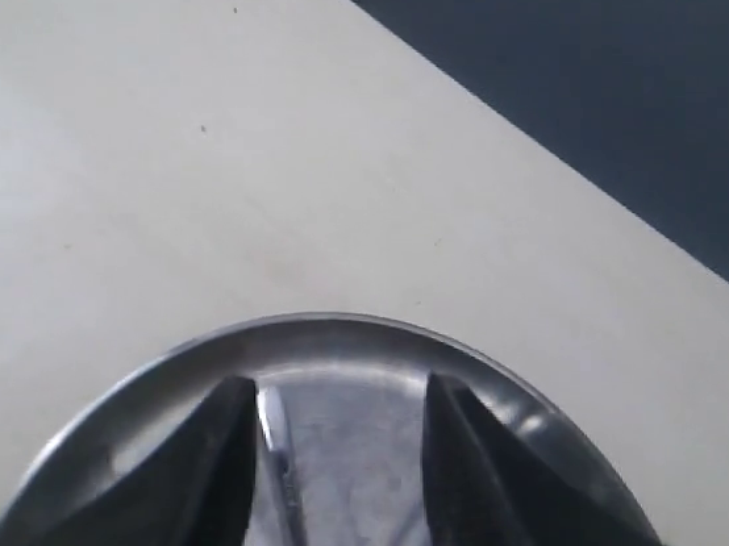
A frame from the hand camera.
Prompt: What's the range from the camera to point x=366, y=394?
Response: 10.5 inches, roughly.

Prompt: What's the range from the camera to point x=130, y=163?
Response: 11.6 inches, roughly.

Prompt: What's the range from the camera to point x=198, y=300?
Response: 10.8 inches, roughly.

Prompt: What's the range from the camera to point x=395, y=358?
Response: 10.7 inches, roughly.

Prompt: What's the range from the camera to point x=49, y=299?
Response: 10.2 inches, roughly.

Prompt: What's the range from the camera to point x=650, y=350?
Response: 12.3 inches, roughly.

